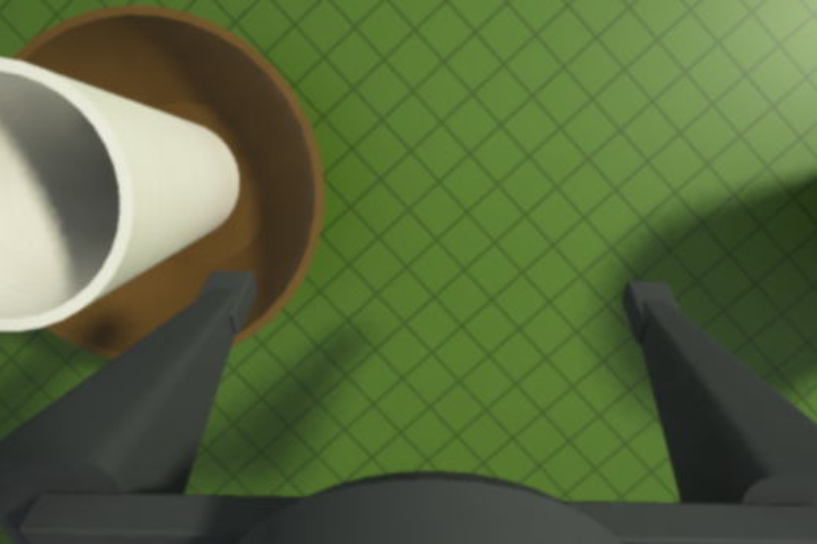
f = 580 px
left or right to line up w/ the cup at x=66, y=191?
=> Left
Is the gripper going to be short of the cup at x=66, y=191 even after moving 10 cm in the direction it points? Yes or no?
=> No
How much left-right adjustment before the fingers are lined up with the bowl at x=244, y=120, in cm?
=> 7.8 cm left
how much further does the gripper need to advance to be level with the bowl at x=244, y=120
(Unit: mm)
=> Approx. 100 mm
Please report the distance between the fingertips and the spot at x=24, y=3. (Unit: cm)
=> Approx. 21.1 cm
